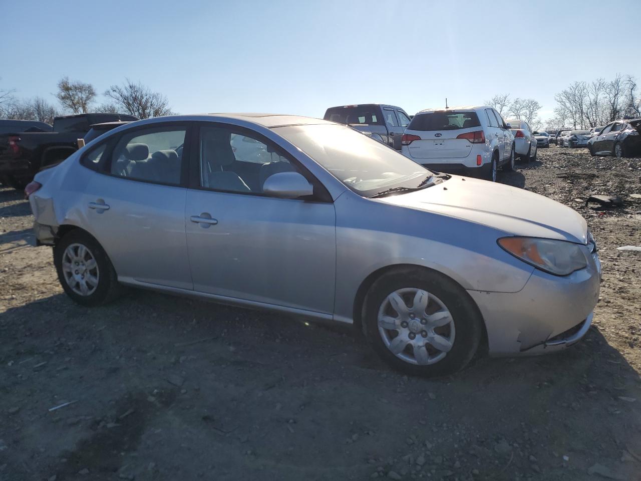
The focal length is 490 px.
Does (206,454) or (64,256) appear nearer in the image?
(206,454)

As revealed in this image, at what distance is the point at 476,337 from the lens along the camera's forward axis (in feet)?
9.30

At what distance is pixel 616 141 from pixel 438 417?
17.9m

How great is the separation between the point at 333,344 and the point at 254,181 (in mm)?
1322

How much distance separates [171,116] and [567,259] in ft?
10.3

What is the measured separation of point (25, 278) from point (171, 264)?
255cm

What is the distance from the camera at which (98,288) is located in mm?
4219

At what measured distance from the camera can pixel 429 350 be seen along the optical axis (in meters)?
2.99

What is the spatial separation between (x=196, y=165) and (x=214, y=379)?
1.59 metres

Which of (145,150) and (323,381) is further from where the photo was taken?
(145,150)

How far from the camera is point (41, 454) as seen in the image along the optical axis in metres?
2.48

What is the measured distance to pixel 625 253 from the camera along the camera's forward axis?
5.30m

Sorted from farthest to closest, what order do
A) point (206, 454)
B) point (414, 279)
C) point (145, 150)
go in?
point (145, 150), point (414, 279), point (206, 454)

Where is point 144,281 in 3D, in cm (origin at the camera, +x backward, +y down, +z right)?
(-402, 34, -145)

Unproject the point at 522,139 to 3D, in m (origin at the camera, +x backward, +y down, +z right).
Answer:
(-17.12, -3.54, 7.08)

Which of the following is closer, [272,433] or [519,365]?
[272,433]

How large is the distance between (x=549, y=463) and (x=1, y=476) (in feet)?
8.52

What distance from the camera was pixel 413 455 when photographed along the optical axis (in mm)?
2385

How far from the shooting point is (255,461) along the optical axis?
2379 millimetres

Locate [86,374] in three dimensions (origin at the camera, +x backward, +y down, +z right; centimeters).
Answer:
(-327, 90, -157)

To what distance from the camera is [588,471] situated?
7.30ft

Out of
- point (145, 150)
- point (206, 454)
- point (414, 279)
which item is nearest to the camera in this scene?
point (206, 454)

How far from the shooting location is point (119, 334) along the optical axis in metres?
3.86
